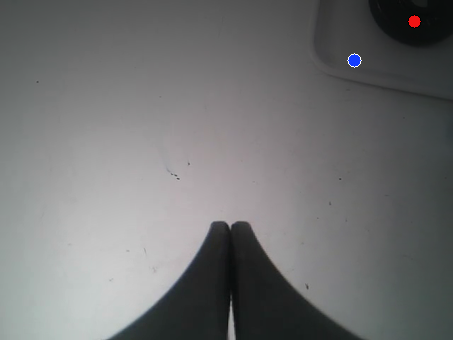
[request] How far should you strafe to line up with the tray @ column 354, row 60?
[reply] The arm's lateral step to align the jaws with the tray @ column 354, row 60 is 12.3 centimetres to the right.
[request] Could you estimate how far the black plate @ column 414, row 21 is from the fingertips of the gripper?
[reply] Straight-line range from the fingertips to the black plate @ column 414, row 21: 31.8 centimetres.
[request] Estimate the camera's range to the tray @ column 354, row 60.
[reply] In camera coordinates, the tray @ column 354, row 60 has a depth of 34.1 centimetres.
